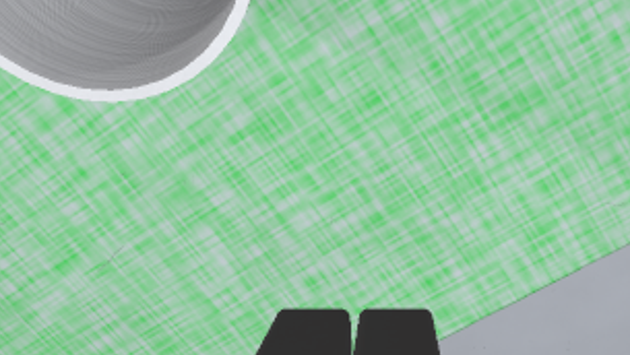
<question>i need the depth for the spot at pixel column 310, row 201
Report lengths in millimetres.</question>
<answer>340mm</answer>
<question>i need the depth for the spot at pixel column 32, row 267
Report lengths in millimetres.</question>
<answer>371mm</answer>
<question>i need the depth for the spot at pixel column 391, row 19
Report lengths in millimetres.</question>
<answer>307mm</answer>
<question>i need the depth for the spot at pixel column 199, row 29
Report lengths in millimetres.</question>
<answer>247mm</answer>
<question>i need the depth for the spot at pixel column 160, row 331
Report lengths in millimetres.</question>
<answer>375mm</answer>
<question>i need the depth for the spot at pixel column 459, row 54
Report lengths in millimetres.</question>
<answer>308mm</answer>
